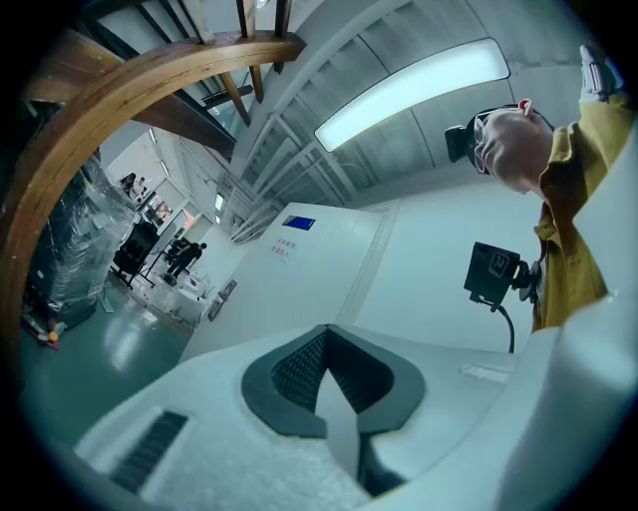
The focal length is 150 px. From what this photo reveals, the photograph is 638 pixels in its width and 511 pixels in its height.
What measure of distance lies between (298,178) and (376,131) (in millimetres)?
916

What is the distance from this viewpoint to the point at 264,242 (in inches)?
47.64

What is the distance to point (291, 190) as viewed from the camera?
6.025 ft

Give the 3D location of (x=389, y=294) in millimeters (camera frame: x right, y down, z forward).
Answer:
(304, 186, 638)

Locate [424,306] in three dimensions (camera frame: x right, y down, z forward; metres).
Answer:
(0.406, 0.212, 0.516)

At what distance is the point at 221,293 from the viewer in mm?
1015

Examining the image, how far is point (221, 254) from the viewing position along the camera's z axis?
5.267 m

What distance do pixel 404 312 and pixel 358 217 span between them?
72.1cm

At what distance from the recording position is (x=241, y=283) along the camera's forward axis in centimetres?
102.6

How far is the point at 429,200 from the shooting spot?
828 millimetres

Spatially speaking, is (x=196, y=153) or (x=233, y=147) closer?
(x=233, y=147)

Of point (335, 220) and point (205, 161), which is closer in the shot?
point (335, 220)

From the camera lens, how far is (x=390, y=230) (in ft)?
2.876

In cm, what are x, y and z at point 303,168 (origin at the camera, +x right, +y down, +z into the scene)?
(-19.1, -88.2, 142.5)

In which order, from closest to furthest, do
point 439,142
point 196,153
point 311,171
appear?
point 439,142 → point 311,171 → point 196,153

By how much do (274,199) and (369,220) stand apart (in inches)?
61.54

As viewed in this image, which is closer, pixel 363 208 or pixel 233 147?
pixel 363 208

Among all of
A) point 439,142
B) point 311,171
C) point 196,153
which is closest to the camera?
point 439,142

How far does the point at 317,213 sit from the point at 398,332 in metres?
1.004

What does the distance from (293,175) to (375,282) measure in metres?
1.465

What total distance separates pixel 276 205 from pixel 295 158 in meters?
0.909

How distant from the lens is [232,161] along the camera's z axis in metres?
1.874

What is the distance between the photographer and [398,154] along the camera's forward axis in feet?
3.540
